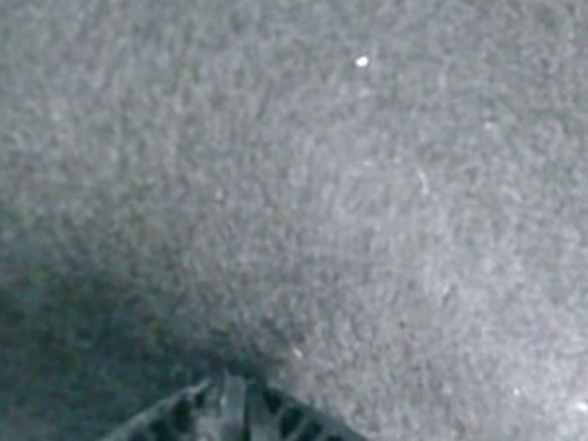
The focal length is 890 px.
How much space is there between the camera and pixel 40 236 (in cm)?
12.3

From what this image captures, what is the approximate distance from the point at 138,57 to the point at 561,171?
65mm

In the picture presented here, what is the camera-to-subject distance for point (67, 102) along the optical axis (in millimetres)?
124

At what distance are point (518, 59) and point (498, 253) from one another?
1.16 inches

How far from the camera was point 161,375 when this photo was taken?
0.13 m

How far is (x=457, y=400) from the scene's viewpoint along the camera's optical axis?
134 mm

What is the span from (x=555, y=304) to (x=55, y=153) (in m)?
0.08

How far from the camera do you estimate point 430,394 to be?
134 millimetres

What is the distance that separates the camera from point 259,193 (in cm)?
12.9

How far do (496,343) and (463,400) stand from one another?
0.033 feet

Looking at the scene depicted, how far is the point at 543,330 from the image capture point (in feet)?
0.45

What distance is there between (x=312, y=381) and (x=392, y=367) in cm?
1.2

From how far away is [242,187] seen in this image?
5.05 inches

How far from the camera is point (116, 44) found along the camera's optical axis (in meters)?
0.12

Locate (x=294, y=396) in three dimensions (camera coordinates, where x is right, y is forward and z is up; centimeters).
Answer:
(0.0, 12.7, -2.5)

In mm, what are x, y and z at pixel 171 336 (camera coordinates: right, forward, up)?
(-17, 126, -16)

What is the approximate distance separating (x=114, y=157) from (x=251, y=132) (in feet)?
0.07

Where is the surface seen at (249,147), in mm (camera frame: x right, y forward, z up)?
(-6, 129, 10)
